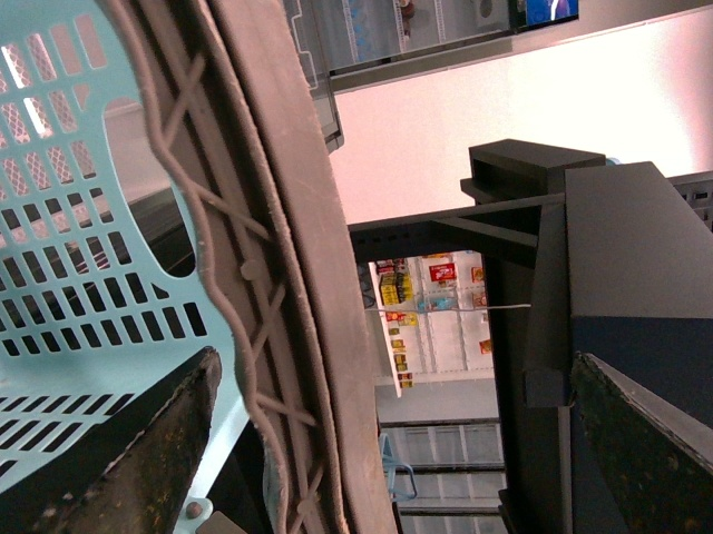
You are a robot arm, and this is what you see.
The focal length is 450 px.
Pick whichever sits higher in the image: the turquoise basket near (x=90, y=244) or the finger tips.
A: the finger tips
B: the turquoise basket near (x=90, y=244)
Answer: B
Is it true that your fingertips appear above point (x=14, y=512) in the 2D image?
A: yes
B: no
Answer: A
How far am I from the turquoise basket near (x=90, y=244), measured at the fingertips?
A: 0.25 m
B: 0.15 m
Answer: A
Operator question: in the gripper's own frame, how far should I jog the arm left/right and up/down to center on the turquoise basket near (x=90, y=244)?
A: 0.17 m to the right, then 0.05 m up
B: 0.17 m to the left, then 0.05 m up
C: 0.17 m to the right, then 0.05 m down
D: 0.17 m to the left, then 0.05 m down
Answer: D
